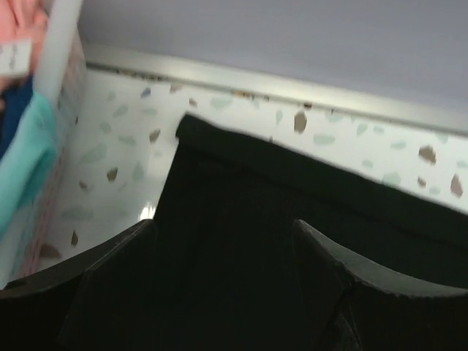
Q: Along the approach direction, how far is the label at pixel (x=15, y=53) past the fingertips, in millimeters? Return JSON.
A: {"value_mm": 57}
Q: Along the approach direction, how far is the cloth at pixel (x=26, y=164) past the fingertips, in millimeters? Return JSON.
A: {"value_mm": 7}
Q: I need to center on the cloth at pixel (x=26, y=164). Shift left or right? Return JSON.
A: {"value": "left"}
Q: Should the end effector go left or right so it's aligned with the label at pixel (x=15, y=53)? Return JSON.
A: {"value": "left"}
